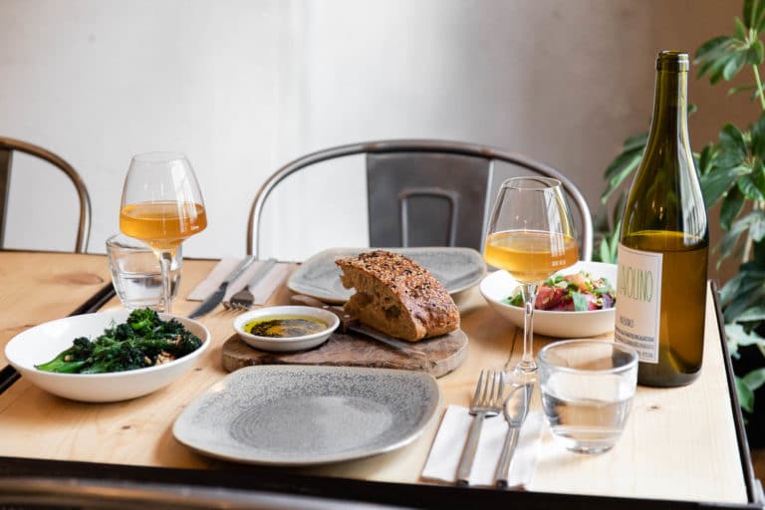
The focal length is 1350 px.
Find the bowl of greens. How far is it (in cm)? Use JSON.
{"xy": [109, 353], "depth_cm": 122.3}
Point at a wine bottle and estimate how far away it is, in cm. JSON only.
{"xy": [665, 242], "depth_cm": 127.1}
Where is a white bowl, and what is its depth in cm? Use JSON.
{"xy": [93, 383], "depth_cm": 118.5}
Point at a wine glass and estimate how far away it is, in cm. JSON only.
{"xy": [531, 246], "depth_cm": 125.2}
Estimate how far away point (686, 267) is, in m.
1.237
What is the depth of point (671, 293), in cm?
123.2
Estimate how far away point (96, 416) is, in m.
1.201
